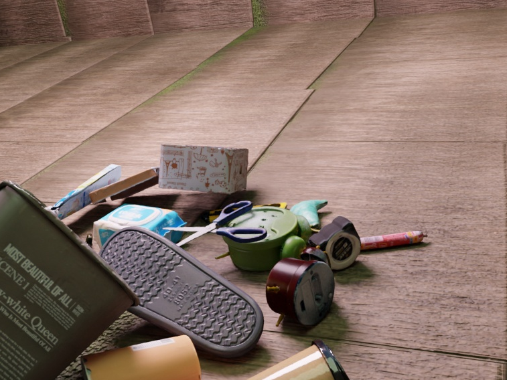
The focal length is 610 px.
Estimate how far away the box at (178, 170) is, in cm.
111.2
